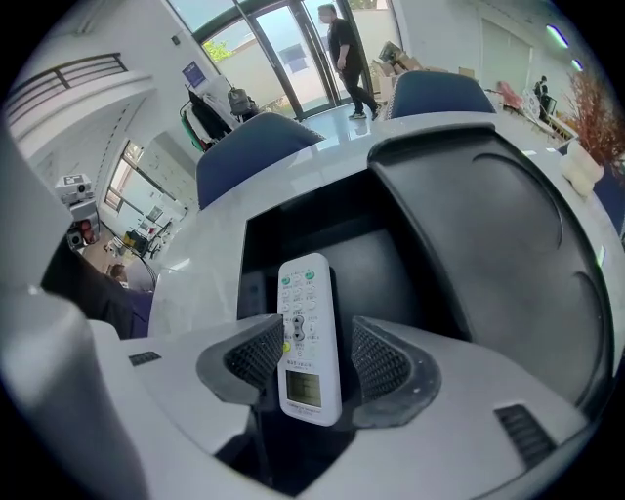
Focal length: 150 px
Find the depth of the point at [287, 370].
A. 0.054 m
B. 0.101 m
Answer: B
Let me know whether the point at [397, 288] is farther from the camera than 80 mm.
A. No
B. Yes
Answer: B
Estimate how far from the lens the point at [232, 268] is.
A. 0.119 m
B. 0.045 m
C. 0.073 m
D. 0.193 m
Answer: D
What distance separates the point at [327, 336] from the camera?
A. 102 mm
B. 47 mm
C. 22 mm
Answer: A
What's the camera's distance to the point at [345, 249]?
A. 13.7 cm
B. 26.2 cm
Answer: A
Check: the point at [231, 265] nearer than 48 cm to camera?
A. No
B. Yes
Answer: B
